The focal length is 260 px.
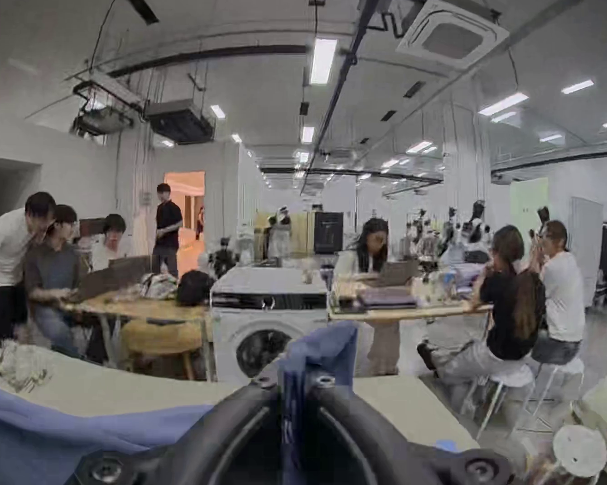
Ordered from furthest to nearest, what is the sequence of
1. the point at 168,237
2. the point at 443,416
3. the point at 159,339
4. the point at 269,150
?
the point at 269,150 → the point at 168,237 → the point at 159,339 → the point at 443,416

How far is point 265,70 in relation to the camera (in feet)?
17.92

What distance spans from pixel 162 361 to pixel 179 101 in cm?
478.6

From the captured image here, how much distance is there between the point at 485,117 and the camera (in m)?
5.09

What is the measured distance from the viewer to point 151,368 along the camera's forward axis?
141.2 cm

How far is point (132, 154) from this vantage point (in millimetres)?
4965

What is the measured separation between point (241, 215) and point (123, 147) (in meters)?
3.44

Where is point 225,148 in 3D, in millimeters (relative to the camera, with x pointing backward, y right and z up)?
(-5820, -1860, 2312)

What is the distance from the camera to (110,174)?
15.887 ft

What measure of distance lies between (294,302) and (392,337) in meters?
1.03

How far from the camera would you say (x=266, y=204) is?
7.68 metres

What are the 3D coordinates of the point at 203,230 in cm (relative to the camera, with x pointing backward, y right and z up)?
(-589.6, -241.0, 29.5)

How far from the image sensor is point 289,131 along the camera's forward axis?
25.171ft

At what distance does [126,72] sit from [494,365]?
212.50 inches

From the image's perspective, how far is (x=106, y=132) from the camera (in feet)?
14.75

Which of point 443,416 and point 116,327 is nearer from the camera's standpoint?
point 443,416

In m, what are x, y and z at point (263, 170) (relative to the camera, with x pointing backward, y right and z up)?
(-7.546, -1.195, 2.178)

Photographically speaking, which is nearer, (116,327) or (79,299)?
(79,299)

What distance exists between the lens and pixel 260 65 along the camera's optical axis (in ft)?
17.31

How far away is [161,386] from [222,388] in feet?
0.81

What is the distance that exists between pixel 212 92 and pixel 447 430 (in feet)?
25.41

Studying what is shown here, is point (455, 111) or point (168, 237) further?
point (455, 111)

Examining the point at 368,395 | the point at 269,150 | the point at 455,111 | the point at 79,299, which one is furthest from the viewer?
the point at 269,150
